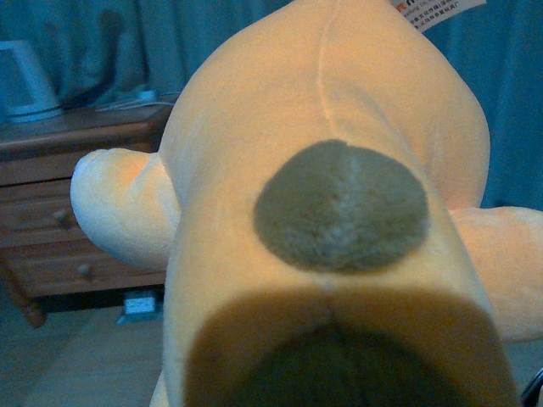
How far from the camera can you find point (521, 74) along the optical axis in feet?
3.024

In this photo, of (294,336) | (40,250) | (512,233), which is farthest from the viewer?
(40,250)

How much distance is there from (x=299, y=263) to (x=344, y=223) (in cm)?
1.1

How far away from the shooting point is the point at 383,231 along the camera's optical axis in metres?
0.067

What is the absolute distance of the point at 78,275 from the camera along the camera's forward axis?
0.880 metres

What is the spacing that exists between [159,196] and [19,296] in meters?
1.049

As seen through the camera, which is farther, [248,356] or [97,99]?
[97,99]

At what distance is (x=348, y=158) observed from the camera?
0.071 meters

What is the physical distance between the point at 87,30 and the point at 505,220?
1123 millimetres

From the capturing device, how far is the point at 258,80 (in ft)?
0.279

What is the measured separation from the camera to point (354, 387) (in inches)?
2.26

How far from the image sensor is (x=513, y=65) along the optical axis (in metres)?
0.912

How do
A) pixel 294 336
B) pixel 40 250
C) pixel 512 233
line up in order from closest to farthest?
pixel 294 336
pixel 512 233
pixel 40 250

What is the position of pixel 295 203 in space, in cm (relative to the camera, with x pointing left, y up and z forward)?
(-0.5, 0.1, 6.7)

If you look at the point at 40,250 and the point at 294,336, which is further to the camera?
the point at 40,250

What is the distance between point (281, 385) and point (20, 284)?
1.075m

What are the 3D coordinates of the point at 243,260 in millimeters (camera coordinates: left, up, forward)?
(6, -10, 66)

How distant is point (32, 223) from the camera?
0.810 meters

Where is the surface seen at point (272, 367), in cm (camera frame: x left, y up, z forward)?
(0.0, -2.9, 6.0)

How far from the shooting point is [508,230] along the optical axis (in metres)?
0.091

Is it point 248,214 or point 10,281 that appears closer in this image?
point 248,214

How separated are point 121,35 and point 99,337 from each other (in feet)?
2.701
